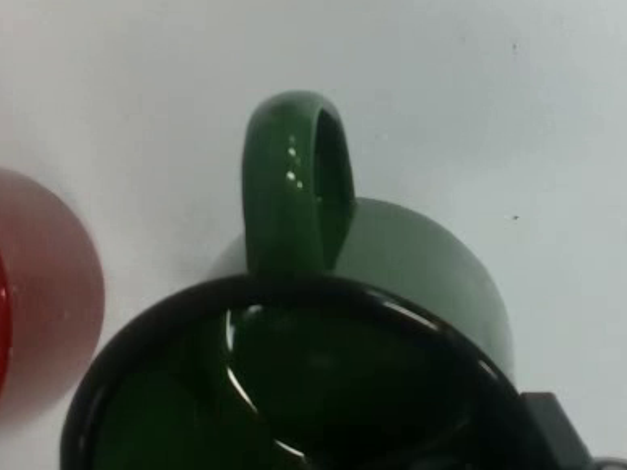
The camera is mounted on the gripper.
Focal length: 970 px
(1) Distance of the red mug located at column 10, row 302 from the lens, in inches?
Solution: Roughly 9.7 inches from the viewpoint.
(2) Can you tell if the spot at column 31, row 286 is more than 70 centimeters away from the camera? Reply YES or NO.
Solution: NO
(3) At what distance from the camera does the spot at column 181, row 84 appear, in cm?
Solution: Roughly 33.2 centimeters.
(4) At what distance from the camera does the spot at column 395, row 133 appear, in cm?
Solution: Close to 32.4 centimeters.
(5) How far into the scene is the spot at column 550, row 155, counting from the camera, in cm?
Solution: It's about 31.8 centimeters away.
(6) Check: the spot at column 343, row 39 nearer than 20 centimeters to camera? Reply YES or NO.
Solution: NO
